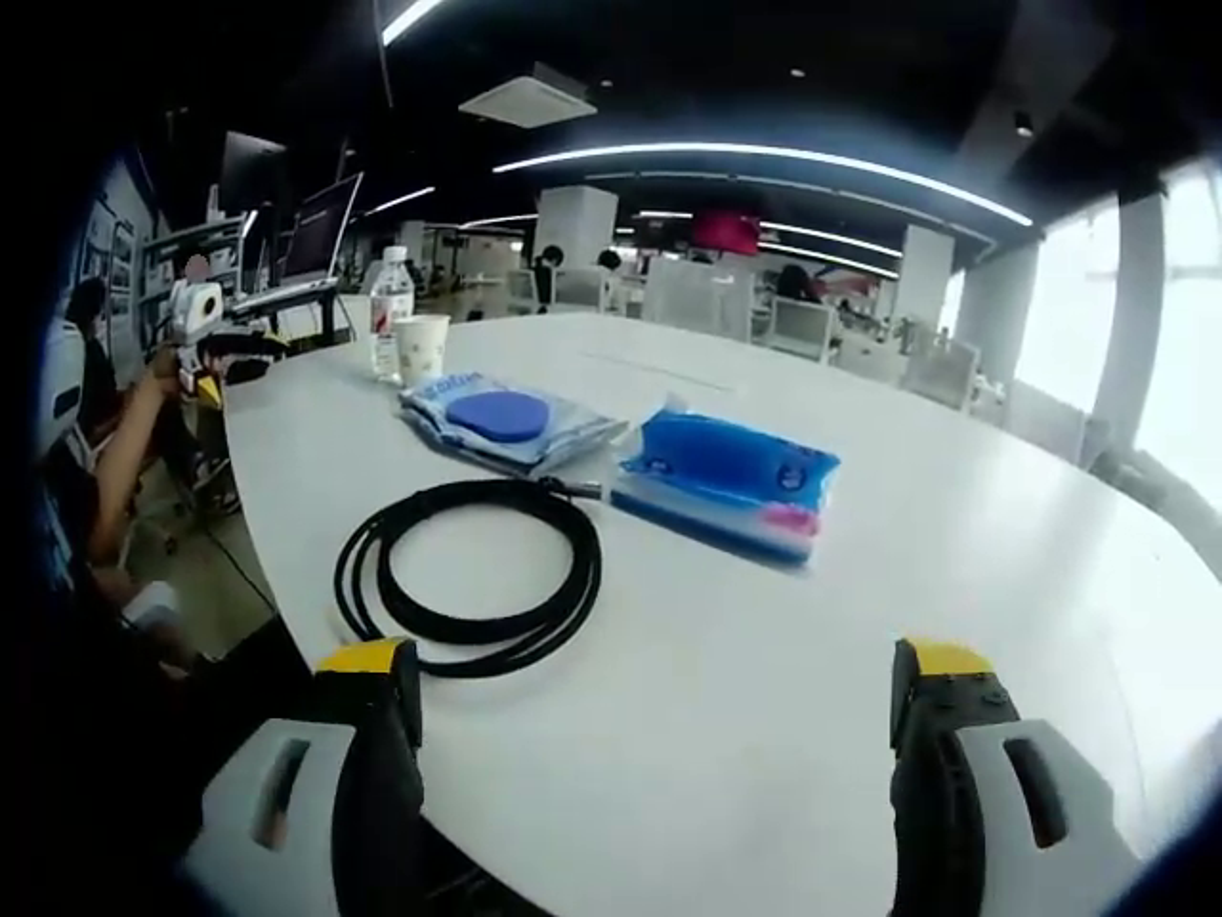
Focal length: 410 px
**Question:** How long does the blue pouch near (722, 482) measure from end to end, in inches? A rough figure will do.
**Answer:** Probably 5 inches.

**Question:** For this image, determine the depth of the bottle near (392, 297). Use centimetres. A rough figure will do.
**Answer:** About 40 centimetres.

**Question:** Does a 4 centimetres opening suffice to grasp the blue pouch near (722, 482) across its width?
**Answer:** No.

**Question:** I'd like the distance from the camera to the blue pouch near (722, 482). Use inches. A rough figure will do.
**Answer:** I'd say 10 inches.

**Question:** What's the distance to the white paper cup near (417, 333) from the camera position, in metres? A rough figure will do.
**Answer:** Looks like 0.39 metres.

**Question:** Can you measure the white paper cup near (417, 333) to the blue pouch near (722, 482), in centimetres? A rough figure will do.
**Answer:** The distance is about 38 centimetres.

